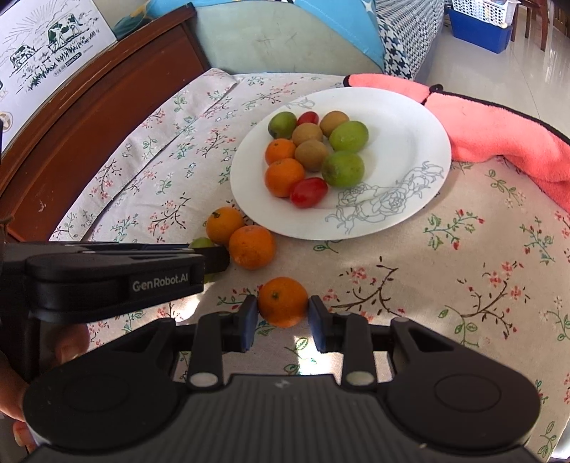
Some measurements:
Width of the green fruit located at 343,167 please.
Answer:
1.3 inches.
depth of the green fruit located at 343,167
Answer:
7.4 inches.
